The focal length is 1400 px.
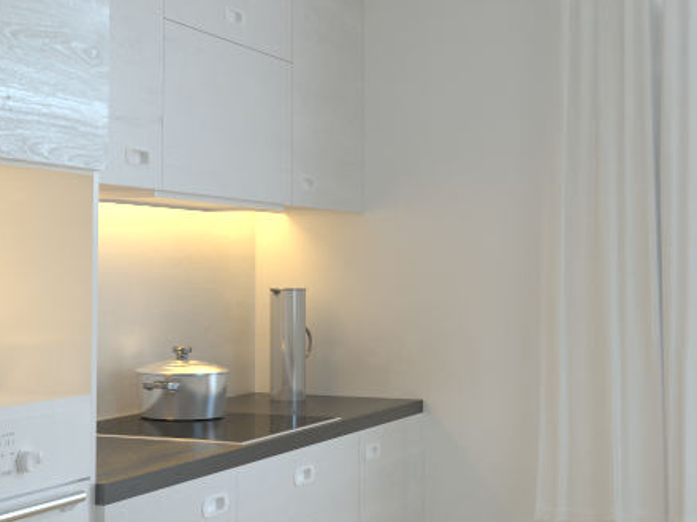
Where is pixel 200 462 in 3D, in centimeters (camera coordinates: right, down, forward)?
(-32, 44, 306)

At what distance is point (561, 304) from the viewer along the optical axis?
4.32m

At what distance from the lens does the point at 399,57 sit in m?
4.59

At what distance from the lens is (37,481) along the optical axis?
8.20 feet

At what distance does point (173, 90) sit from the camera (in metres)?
3.37

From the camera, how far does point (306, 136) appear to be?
4170 millimetres

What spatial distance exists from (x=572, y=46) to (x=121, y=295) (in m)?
1.58

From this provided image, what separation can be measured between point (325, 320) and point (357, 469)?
2.62 feet

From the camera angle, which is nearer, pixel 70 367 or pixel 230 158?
pixel 70 367

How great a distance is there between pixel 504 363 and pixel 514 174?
591 millimetres

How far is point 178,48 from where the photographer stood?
3.39 meters

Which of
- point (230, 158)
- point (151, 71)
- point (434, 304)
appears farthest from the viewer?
point (434, 304)

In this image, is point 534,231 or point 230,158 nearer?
point 230,158

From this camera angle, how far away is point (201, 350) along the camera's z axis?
439cm

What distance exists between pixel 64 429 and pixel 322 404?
6.03 ft

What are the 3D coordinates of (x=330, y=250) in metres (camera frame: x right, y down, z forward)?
(-0.06, -0.04, 4.67)

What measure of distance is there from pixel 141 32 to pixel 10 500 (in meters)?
1.25

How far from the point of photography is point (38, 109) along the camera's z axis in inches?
96.7

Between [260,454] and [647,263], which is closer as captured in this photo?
[260,454]

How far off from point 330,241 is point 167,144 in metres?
1.40

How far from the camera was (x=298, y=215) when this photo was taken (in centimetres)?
471

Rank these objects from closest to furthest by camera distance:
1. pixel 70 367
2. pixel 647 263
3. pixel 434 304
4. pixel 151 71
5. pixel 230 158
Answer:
1. pixel 70 367
2. pixel 151 71
3. pixel 230 158
4. pixel 647 263
5. pixel 434 304

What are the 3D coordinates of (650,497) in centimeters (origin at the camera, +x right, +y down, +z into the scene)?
(87, 69, 422)
